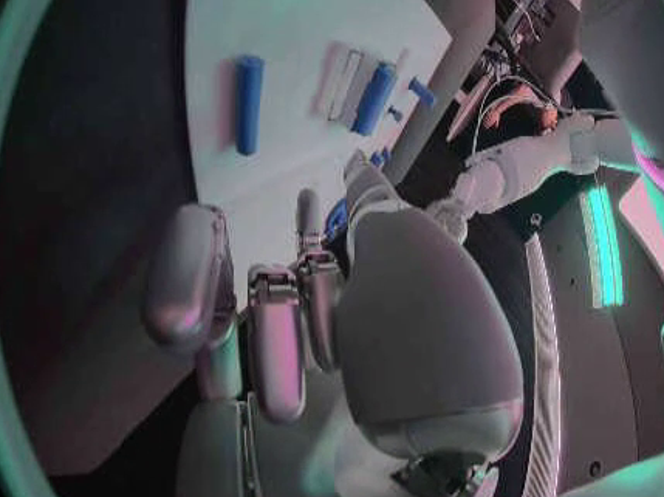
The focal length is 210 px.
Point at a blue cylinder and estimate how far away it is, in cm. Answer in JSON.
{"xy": [249, 70], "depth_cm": 8.2}
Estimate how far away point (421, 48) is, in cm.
22.0
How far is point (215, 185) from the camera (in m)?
0.13
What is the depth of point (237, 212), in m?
0.16
